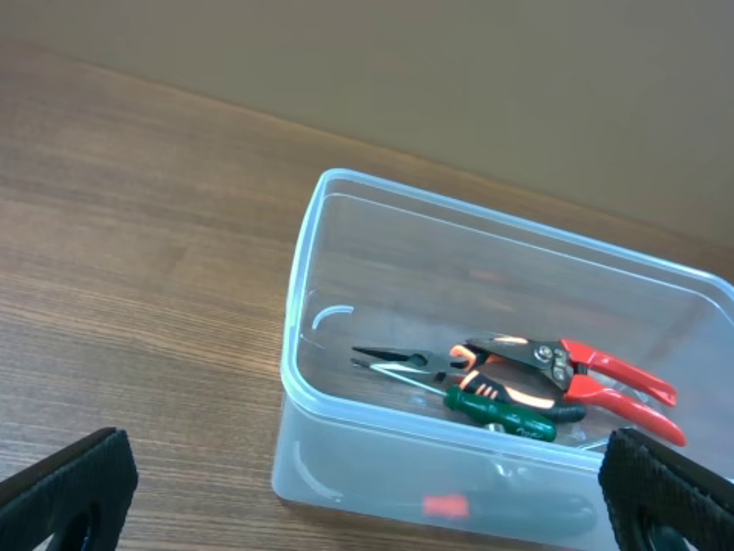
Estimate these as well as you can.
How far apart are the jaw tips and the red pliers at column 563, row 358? The gap from the gripper tips to the red pliers at column 563, row 358 is around 30.1 centimeters.
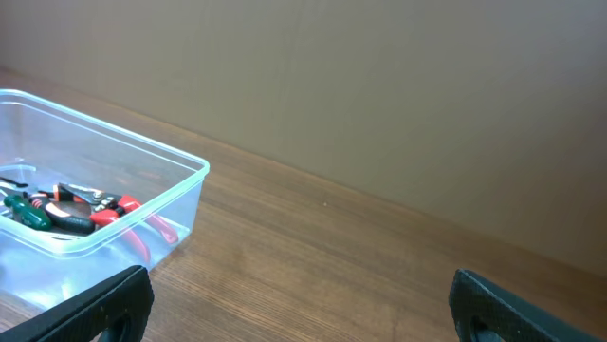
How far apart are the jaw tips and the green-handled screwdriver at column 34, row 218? The gap from the gripper tips to the green-handled screwdriver at column 34, row 218 is around 35.9 centimeters.
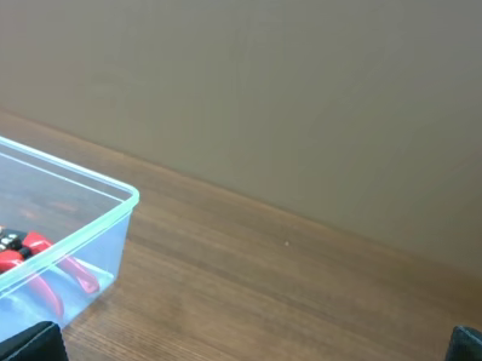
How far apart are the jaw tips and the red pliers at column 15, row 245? The gap from the gripper tips to the red pliers at column 15, row 245 is around 35.2 centimeters.
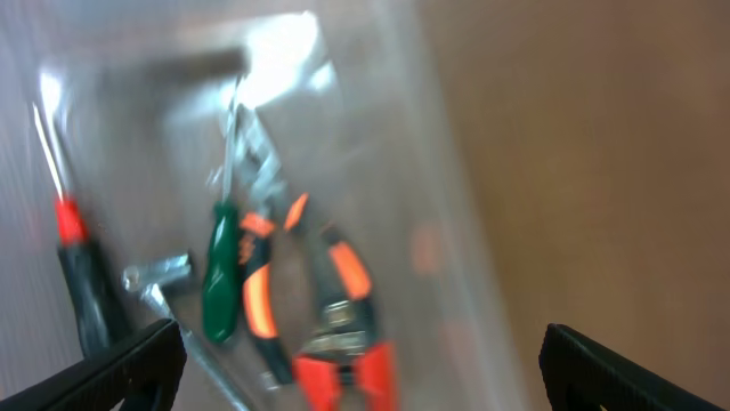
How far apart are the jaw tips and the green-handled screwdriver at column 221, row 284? The gap from the gripper tips to the green-handled screwdriver at column 221, row 284 is around 10.3 centimeters.
